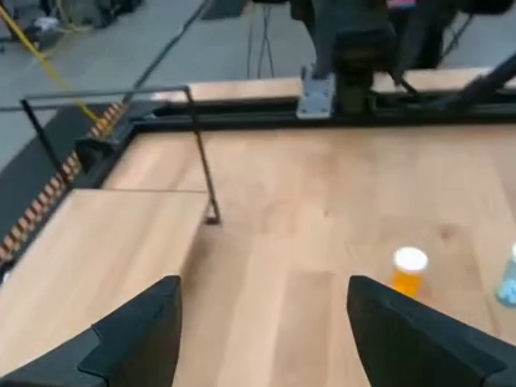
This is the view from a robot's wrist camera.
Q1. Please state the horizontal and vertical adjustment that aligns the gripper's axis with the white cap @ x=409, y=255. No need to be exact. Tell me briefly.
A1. It's 15 cm right and 9 cm down.

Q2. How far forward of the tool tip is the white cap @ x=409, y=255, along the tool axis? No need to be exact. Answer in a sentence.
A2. Ignoring sideways offset, the white cap @ x=409, y=255 is ahead of the fingertips along the approach axis by 22 cm.

